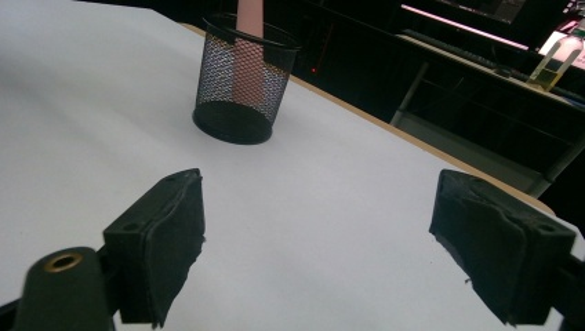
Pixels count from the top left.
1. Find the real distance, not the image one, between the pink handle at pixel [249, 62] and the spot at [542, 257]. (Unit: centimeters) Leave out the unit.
23.1
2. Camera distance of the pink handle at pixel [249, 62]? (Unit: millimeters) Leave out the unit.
247
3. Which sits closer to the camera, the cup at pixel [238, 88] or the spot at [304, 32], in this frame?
cup at pixel [238, 88]
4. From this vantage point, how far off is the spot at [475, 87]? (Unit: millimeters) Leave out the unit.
1501
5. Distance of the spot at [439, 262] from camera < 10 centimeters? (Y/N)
N
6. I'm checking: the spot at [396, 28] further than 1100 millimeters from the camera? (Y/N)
Y
